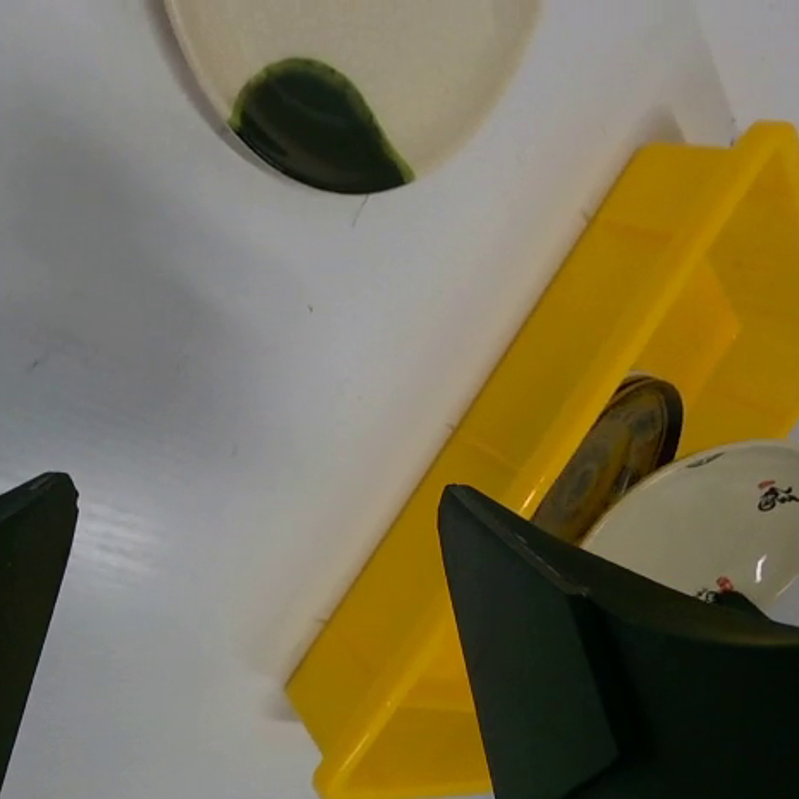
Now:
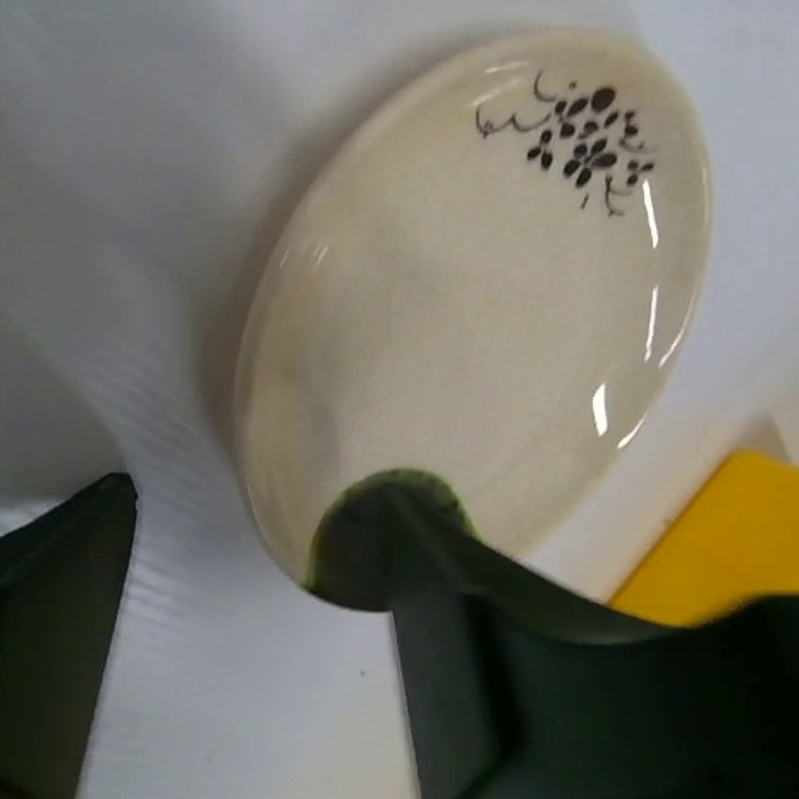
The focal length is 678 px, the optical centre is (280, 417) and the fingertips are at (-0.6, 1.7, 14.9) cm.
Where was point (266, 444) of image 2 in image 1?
out of view
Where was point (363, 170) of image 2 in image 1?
out of view
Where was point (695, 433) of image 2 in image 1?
[597, 111]
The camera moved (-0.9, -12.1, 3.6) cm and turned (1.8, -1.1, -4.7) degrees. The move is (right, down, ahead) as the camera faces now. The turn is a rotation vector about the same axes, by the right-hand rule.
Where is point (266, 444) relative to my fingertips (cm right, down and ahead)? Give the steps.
Same point in image 1: out of view, so can't triangulate
Depth by eye: about 15.0 cm
Right of the camera = (x - centre x) * depth / focal length = (266 - 280) * 15.0 / 678 = -0.3 cm
Down from the camera = (y - centre y) * depth / focal length = (444 - 417) * 15.0 / 678 = 0.6 cm
Offset = (right, down, depth) - fingertips = (-0.3, 0.6, 15.0) - (-0.6, 1.7, 14.9) = (0.3, -1.1, 0.1) cm
Would the fingertips close on that exact spot? maybe
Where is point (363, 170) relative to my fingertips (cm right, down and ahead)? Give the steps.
Same point in image 1: out of view, so can't triangulate
Depth by eye: about 13.3 cm
Right of the camera = (x - centre x) * depth / focal length = (363 - 280) * 13.3 / 678 = 1.6 cm
Down from the camera = (y - centre y) * depth / focal length = (170 - 417) * 13.3 / 678 = -4.8 cm
Offset = (right, down, depth) - fingertips = (1.6, -4.8, 13.3) - (-0.6, 1.7, 14.9) = (2.2, -6.5, -1.6) cm
Would the fingertips close on that exact spot? no
